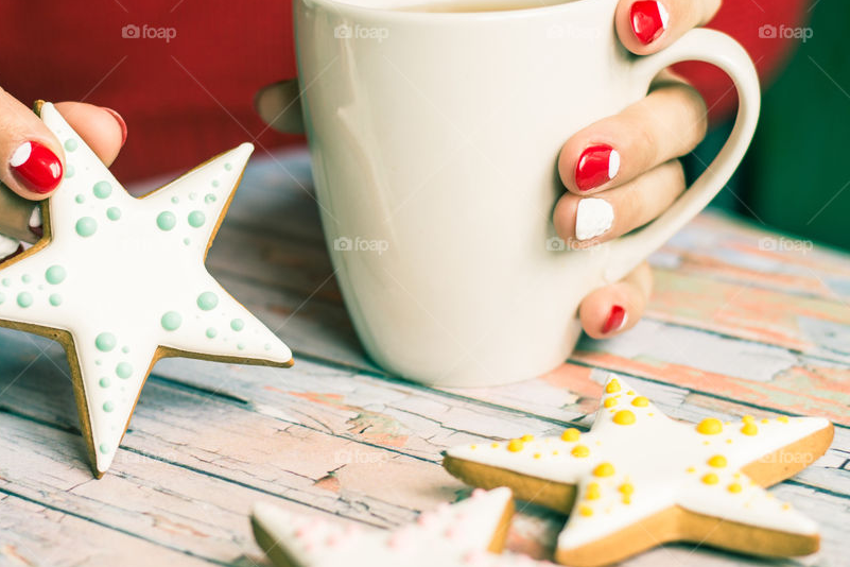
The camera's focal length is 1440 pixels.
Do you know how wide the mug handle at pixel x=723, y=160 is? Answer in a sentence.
A grasp on the mug handle at pixel x=723, y=160 requires a jaw opening of about 0.037 m.
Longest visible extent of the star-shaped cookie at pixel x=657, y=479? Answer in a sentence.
The overall length of the star-shaped cookie at pixel x=657, y=479 works out to 0.082 m.
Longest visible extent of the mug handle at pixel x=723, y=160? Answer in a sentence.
The length of the mug handle at pixel x=723, y=160 is about 0.071 m.
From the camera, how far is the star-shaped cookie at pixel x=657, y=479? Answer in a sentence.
The distance from the camera to the star-shaped cookie at pixel x=657, y=479 is 0.323 m.
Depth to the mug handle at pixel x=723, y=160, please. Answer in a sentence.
Seen from the camera, the mug handle at pixel x=723, y=160 lies at a depth of 0.386 m.
